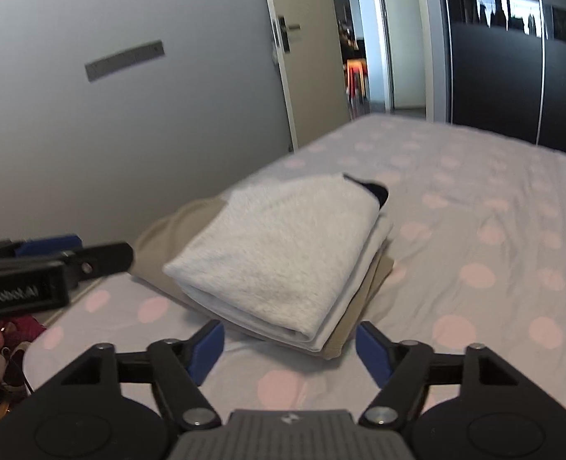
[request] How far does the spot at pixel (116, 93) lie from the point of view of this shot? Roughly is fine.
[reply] approximately 123cm
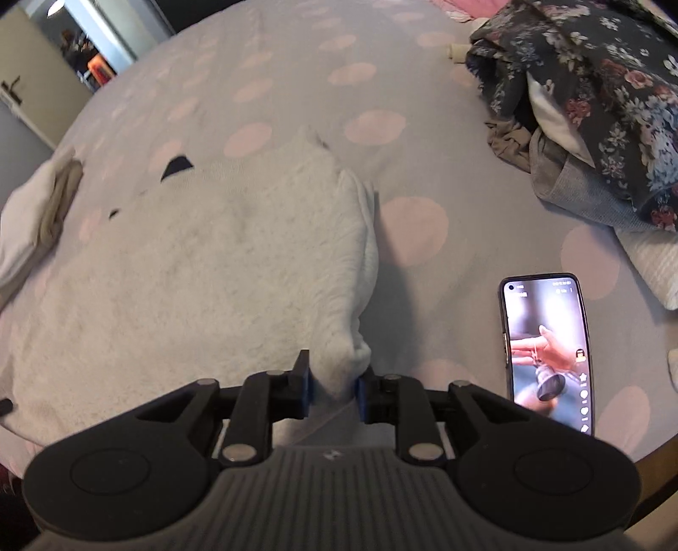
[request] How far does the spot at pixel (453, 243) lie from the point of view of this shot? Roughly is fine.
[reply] approximately 26cm
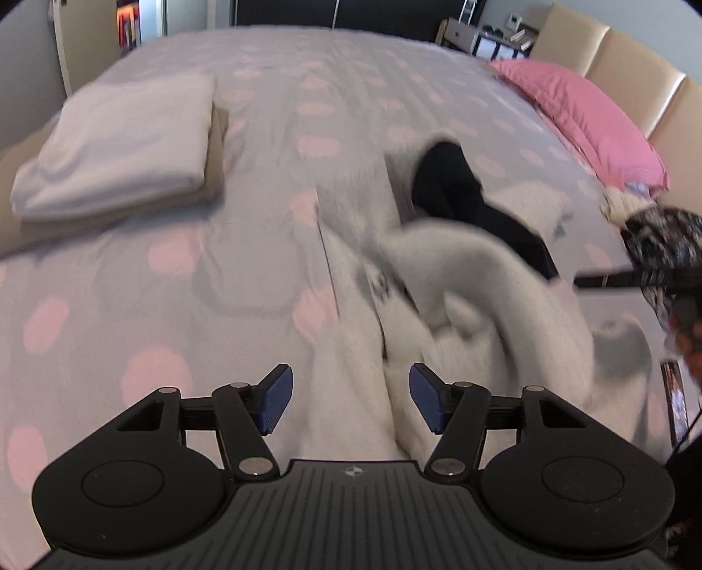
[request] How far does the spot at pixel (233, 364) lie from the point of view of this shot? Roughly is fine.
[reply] approximately 27cm
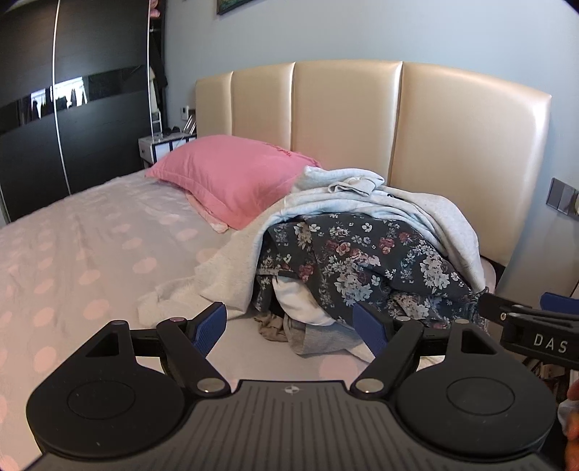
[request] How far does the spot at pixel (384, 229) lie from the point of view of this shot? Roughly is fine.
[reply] approximately 43cm
